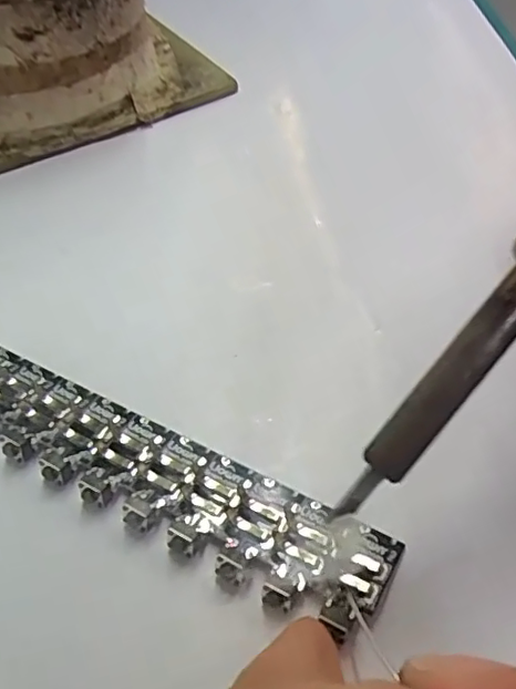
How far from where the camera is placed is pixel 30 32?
0.659ft

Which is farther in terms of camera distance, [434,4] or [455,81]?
[455,81]

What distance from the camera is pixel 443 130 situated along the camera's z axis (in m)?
0.41

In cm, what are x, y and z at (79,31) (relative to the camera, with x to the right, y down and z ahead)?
(-5.6, -9.7, 20.6)

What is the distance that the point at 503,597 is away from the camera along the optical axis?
0.12 meters

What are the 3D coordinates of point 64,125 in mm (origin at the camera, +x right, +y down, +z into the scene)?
(-65, -74, 223)

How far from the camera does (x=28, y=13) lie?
0.20 m

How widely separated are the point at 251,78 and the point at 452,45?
12.2 cm

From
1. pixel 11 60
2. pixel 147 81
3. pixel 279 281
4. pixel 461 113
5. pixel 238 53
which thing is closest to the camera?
pixel 11 60

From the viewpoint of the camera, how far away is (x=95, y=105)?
0.740 feet

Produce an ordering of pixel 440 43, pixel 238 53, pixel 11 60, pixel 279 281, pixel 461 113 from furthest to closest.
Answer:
1. pixel 279 281
2. pixel 461 113
3. pixel 440 43
4. pixel 238 53
5. pixel 11 60

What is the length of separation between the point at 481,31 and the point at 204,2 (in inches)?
6.51

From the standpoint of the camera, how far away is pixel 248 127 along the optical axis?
36.3 cm

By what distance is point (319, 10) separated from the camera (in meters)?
0.32

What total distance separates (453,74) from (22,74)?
10.60 inches

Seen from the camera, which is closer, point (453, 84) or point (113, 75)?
point (113, 75)

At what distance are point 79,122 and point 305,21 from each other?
153 mm

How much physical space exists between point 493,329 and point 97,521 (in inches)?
3.40

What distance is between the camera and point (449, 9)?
0.36 m

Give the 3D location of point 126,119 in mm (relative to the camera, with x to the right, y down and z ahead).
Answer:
(-46, -79, 233)

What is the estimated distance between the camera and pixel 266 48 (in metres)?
0.33

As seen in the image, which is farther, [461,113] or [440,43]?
[461,113]
